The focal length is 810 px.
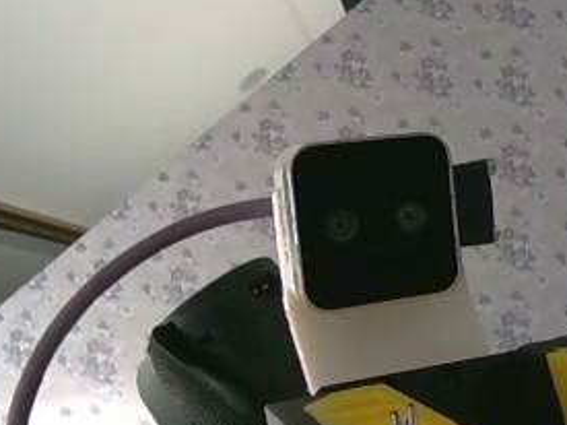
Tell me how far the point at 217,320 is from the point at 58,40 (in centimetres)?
230.8

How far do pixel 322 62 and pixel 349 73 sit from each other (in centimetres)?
3.2

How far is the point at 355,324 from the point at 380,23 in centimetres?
71.4

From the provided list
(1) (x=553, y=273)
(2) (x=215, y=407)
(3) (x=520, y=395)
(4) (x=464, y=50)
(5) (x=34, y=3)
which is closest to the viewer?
(3) (x=520, y=395)

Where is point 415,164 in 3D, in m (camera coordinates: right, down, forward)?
(0.034, -0.012, 0.202)

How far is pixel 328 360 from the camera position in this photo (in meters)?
0.208

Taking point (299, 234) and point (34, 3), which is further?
point (34, 3)

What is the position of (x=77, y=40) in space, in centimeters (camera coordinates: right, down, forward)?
(-59.7, -50.8, 248.1)

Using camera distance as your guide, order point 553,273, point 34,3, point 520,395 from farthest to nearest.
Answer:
1. point 34,3
2. point 553,273
3. point 520,395

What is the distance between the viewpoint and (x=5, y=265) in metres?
3.233

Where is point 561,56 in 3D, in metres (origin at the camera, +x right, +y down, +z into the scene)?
(0.296, -0.166, 0.825)

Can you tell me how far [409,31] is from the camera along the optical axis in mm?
867

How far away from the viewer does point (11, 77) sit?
2.446m

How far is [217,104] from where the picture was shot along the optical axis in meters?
3.288

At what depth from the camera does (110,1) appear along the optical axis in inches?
95.72

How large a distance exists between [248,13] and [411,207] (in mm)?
2803

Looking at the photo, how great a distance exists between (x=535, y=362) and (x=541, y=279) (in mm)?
641

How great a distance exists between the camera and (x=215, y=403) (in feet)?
0.879

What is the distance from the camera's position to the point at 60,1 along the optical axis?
7.584ft

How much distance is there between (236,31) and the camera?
9.716ft

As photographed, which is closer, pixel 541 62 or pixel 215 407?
pixel 215 407

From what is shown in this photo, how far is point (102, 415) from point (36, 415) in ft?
0.237

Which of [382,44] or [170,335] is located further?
[382,44]
